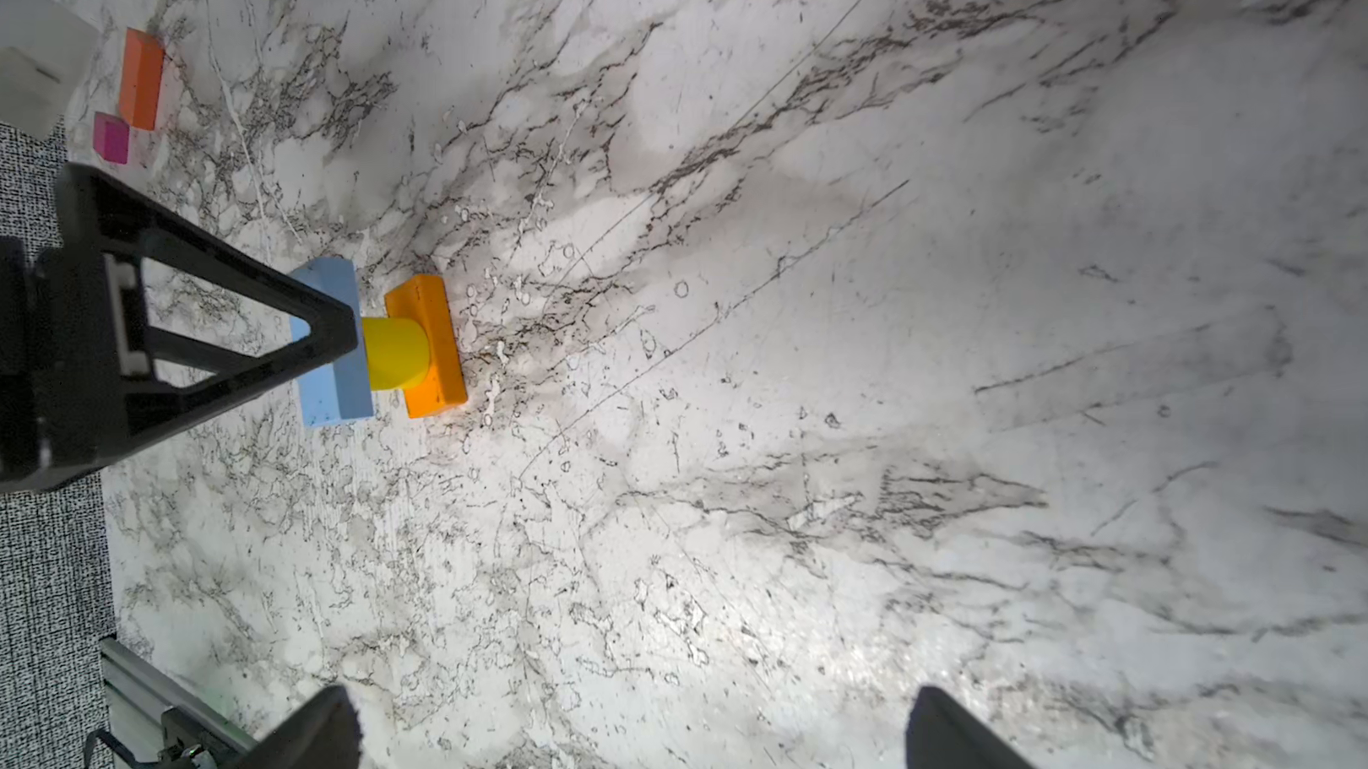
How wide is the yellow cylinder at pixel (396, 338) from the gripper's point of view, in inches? Just about 1.0 in.
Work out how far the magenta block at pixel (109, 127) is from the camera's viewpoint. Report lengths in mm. About 467 mm from the camera.
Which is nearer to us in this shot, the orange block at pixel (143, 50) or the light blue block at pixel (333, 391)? The light blue block is the nearer one.
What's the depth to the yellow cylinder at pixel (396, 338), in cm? The yellow cylinder at pixel (396, 338) sits about 24.3 cm away.
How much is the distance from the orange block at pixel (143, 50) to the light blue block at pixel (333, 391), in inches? It's about 15.6 in.
